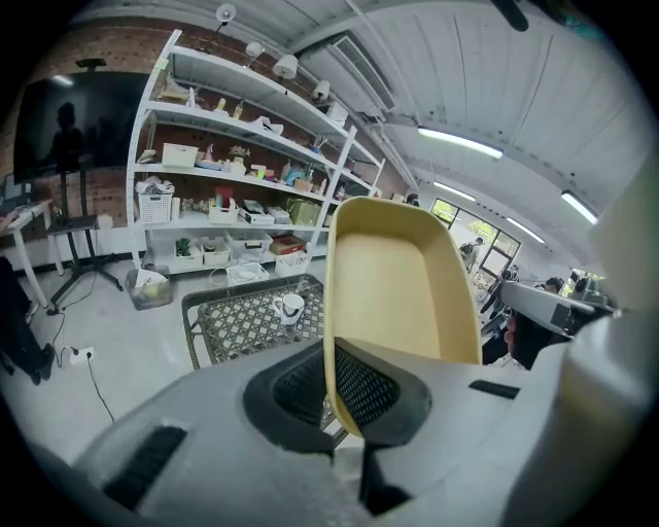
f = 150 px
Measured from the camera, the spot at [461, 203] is 4.38 m away.
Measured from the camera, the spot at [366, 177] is 3.21 m away.
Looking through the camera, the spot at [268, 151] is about 1.60 m away.
